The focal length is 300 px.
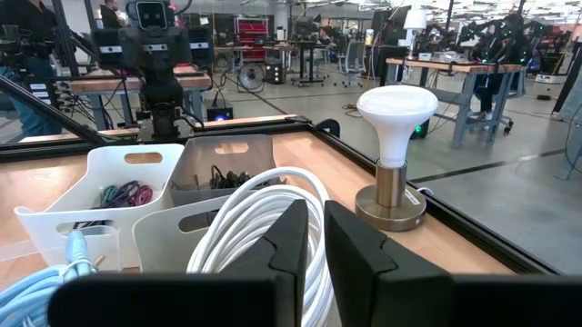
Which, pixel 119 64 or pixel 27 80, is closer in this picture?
pixel 119 64

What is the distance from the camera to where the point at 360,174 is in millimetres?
555

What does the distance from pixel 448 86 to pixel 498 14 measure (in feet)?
2.99

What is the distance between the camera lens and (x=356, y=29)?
16.137 feet

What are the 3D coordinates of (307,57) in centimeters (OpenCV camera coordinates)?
(33.9, -195.9, 551.8)

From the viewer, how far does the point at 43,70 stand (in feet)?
6.08

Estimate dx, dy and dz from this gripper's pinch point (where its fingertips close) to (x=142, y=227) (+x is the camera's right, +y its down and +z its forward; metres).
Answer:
(-0.151, 0.044, 0.173)

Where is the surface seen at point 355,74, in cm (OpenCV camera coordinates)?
(119.0, -161.2, 537.8)

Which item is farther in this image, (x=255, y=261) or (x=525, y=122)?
(x=525, y=122)

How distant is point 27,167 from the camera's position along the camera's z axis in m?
0.58

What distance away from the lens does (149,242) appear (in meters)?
0.29

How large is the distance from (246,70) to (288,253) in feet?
17.21

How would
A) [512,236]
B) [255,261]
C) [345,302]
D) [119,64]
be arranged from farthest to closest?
[512,236]
[119,64]
[345,302]
[255,261]

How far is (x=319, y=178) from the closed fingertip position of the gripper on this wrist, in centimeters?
43.7

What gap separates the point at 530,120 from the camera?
414.5 centimetres

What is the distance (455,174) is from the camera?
8.371 feet

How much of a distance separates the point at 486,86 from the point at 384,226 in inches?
138.34

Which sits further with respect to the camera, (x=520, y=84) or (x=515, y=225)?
(x=520, y=84)

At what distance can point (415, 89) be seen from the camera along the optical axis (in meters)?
0.37

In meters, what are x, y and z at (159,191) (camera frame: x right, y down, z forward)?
(-0.209, 0.046, 0.474)

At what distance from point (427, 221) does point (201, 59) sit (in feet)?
1.51

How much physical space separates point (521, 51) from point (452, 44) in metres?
0.72

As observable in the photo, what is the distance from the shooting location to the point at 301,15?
4983mm

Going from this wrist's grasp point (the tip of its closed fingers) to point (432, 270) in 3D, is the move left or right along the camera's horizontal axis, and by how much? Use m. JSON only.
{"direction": "right", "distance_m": 0.019}

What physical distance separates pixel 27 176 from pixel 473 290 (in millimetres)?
713

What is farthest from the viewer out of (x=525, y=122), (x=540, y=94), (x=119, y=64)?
(x=540, y=94)

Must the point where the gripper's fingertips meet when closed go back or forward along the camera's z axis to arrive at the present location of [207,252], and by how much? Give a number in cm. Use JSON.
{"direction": "forward", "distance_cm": 15.2}
